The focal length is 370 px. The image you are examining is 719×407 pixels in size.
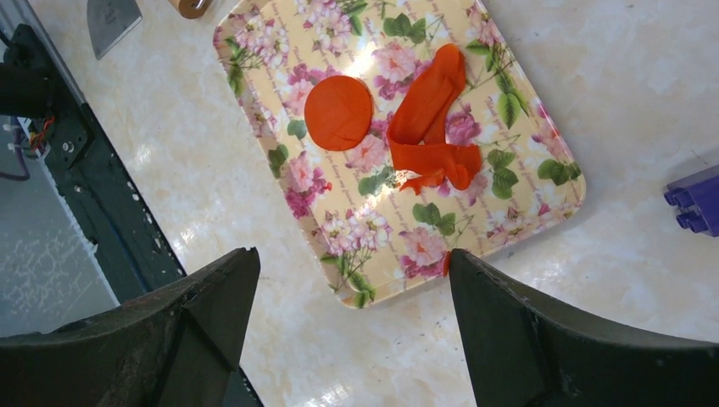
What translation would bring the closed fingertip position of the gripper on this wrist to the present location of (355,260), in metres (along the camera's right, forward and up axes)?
(0.000, 0.177, -0.028)

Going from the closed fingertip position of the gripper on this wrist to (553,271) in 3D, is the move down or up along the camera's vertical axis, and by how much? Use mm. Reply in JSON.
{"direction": "down", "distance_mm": 27}

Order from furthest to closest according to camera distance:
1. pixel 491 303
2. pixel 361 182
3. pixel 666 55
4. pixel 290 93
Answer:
pixel 290 93 > pixel 361 182 > pixel 666 55 > pixel 491 303

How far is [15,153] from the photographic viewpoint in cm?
52.2

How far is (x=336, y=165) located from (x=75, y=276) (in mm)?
428

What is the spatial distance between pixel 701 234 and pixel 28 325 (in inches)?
31.83

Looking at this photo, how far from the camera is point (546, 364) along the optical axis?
0.073 metres

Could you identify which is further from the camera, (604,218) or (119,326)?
(604,218)

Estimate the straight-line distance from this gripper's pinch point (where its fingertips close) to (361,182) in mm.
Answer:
170

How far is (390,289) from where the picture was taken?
30.6 cm

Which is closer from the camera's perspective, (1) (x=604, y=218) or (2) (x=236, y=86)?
(1) (x=604, y=218)

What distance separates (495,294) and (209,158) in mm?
356

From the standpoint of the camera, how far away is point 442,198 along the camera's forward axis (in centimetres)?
28.9

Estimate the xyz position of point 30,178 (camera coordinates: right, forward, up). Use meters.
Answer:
(-0.471, 0.517, 0.040)

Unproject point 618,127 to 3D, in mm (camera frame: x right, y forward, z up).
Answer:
(172, 241, 52)

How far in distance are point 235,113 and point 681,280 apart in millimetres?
386

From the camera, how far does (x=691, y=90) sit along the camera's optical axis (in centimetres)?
22.4

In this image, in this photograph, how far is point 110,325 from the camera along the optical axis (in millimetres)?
73

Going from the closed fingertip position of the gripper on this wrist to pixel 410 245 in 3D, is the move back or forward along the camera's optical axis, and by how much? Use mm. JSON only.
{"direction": "forward", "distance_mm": 154}

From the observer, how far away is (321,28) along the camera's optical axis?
314 mm

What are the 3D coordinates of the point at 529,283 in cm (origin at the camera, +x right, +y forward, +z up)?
(12.7, 27.3, -5.8)

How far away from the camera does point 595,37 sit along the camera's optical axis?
241mm

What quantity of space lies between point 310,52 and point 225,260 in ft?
0.819

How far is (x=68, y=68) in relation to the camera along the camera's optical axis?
1.536 ft

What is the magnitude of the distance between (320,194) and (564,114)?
20.2 centimetres

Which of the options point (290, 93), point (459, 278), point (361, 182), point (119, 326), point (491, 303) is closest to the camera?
point (119, 326)

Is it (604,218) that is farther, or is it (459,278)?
(604,218)
